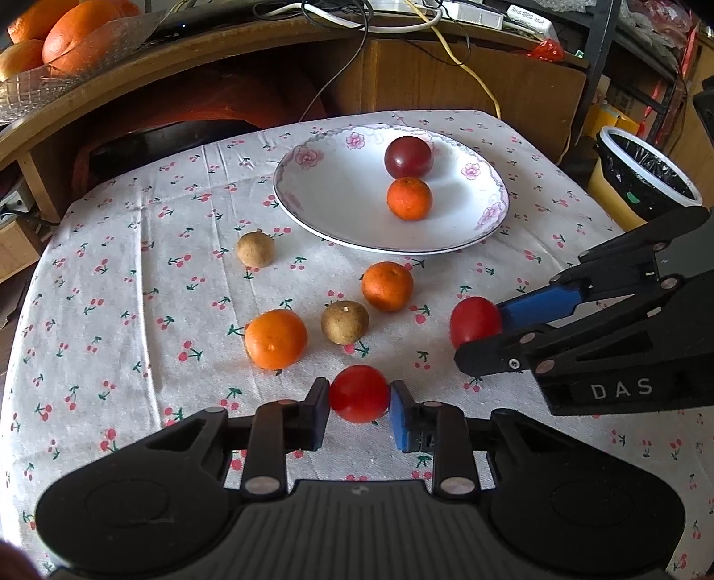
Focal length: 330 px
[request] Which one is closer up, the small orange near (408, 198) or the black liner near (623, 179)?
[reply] the small orange
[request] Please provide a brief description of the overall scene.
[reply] Two black robotic grippers are positioned over a table covered with a patterned cloth, each near a small red round item. Several small round items in orange and brown rest on the cloth, and two more round items sit in a white floral dish. A curved wooden surface with cables and a basket of orange fruit is visible in the background.
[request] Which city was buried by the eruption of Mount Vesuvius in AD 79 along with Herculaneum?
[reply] Pompeii
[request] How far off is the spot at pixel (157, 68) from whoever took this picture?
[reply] 7.7 inches
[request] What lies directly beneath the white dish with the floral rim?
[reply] A cherry-patterned tablecloth
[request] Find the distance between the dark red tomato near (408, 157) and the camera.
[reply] 9.8 inches
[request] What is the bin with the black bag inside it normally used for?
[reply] Collecting rubbish
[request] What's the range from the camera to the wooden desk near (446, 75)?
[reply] 13.5 inches
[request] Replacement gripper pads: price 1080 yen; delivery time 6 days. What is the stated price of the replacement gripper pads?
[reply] 1080 yen
